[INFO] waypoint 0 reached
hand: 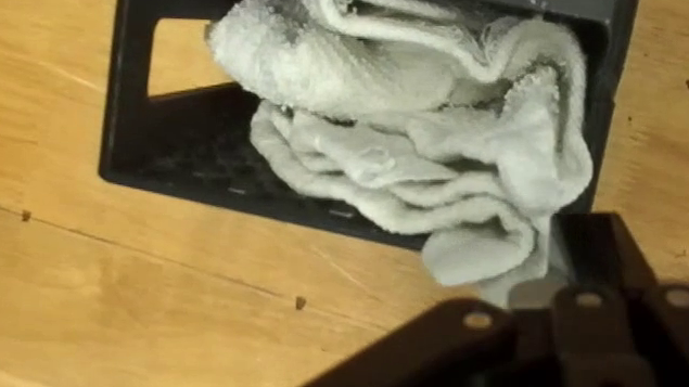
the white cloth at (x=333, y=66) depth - 23.1cm
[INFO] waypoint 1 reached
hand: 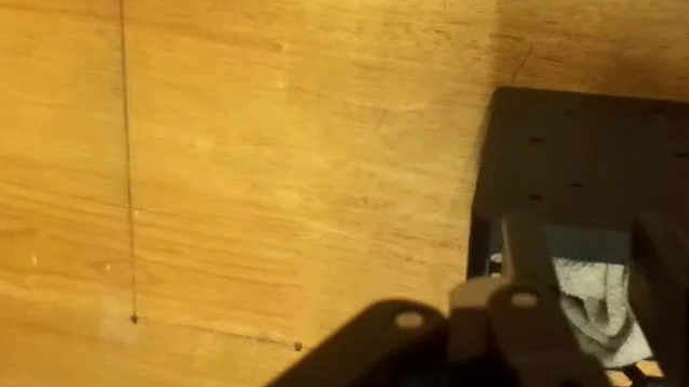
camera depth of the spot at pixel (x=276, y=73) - 35.7cm
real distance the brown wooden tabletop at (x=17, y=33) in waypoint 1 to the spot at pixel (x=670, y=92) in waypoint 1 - 29.0cm
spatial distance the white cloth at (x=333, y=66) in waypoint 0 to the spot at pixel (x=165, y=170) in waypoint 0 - 5.7cm
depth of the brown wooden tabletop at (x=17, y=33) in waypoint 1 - 37.9cm
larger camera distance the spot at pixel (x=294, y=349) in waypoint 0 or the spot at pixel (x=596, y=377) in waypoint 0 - The spot at pixel (x=294, y=349) in waypoint 0
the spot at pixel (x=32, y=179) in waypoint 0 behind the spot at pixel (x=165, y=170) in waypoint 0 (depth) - 14.8cm
